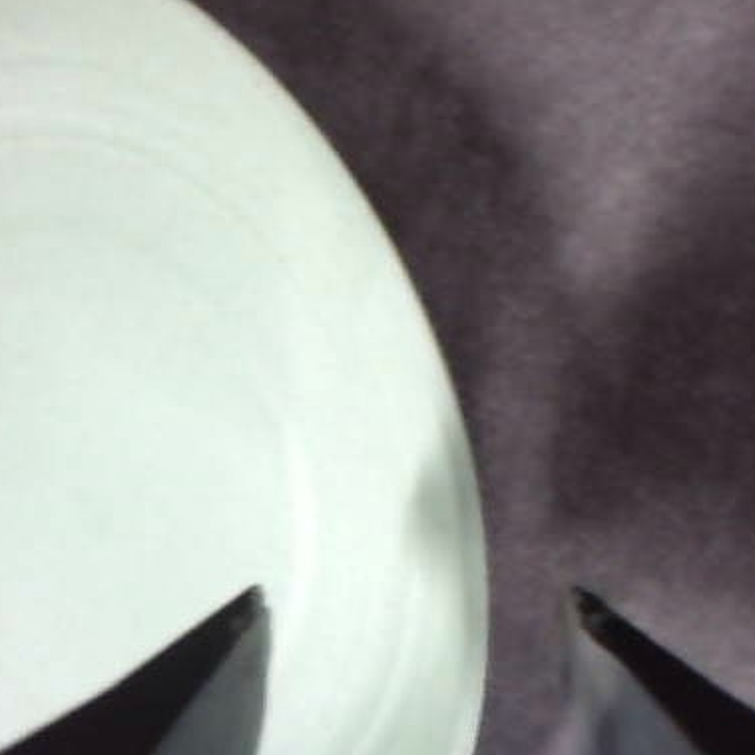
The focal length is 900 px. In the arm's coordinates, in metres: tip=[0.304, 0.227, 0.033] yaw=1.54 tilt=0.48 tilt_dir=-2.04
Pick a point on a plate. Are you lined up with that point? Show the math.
Plate: pixel (106, 373)
Where the gripper would land: (462, 573)
Gap right in the picture ~ -0.078 m
Gap up in the picture ~ 0.029 m
Picture right, in the arm's axes = (cos(yaw), sin(yaw)) = (cos(1.54), sin(1.54)) = (0.031, 1.000)
Picture up, in the arm's axes = (-sin(yaw), cos(yaw)) = (-1.000, 0.031)
Move = gap right * picture right + gap up * picture up = -0.078 * (0.031, 1.000) + 0.029 * (-1.000, 0.031) = (-0.031, -0.077) m
Goal = tip + move = (0.304, 0.227) + (-0.031, -0.077) = (0.273, 0.150) m
Distance to move = sqrt((-0.031)**2 + (-0.077)**2) = 0.083 m
Lined up (within 0.02 m)? 0.083 >= 0.02, so no
